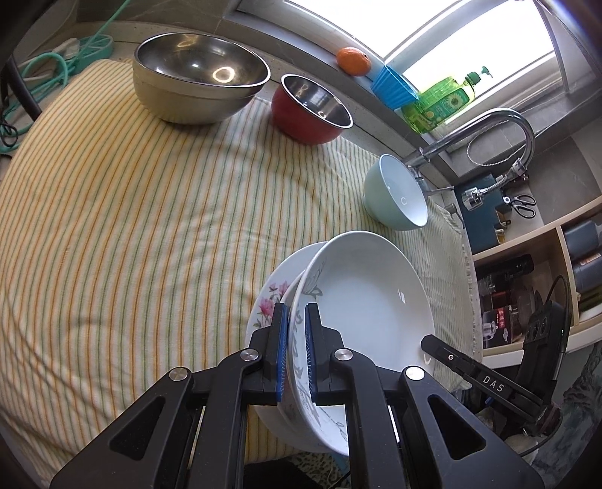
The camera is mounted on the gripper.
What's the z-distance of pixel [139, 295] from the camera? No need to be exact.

137 mm

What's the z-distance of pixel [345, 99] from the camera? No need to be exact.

404 mm

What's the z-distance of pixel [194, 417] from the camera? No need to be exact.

59 mm

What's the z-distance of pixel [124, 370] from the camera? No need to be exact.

112 mm

